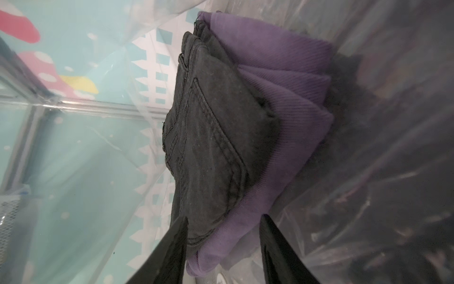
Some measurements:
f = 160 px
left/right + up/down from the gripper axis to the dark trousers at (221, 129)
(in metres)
left by 0.002 / up by 0.044
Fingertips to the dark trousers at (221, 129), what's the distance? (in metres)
0.057
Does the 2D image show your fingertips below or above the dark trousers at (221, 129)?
below
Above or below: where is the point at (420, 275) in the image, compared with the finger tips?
below
